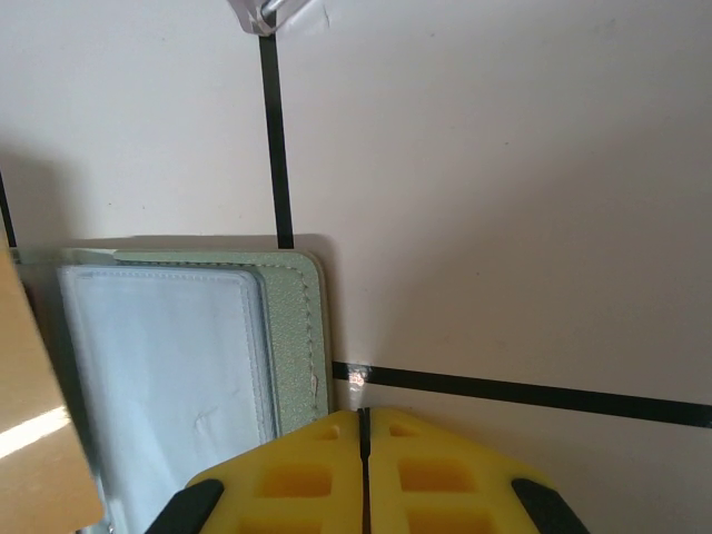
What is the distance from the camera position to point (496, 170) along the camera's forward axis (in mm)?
74

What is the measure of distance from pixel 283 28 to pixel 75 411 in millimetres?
129

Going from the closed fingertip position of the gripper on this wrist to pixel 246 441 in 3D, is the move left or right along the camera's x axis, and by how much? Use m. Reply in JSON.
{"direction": "left", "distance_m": 0.028}

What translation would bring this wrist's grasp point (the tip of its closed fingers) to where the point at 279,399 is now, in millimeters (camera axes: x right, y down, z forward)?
(-19, -5, 6)

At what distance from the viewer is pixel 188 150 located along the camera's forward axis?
99mm

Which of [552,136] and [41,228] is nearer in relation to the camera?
[552,136]

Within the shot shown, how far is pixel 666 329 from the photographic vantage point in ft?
0.226

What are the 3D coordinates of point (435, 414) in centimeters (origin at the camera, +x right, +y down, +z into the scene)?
(1.6, 2.9, 8.8)

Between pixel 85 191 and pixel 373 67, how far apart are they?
0.086 meters

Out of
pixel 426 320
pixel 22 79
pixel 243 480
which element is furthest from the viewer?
pixel 22 79

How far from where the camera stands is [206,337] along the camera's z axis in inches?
4.11

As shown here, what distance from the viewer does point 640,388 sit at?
72 mm

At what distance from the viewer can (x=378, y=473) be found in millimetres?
65

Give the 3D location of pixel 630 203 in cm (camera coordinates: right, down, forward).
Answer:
(4.2, -1.1, 6.7)

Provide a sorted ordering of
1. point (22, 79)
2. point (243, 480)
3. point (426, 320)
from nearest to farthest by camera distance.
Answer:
point (243, 480), point (426, 320), point (22, 79)

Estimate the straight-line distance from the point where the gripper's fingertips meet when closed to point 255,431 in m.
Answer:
0.028

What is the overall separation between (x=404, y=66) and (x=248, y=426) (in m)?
0.085

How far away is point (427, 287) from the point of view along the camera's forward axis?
83 millimetres

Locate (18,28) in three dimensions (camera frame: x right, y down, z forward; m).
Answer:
(-0.088, -0.063, 0.114)

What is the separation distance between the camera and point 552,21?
0.218ft

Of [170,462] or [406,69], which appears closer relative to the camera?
[406,69]

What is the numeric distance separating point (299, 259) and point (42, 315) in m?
0.096

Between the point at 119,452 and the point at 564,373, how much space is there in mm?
126

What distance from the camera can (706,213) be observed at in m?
0.064

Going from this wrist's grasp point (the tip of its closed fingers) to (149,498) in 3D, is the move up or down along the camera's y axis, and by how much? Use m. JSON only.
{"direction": "down", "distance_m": 0.033}

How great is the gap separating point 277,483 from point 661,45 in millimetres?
87

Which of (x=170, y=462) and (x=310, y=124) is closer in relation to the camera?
(x=310, y=124)
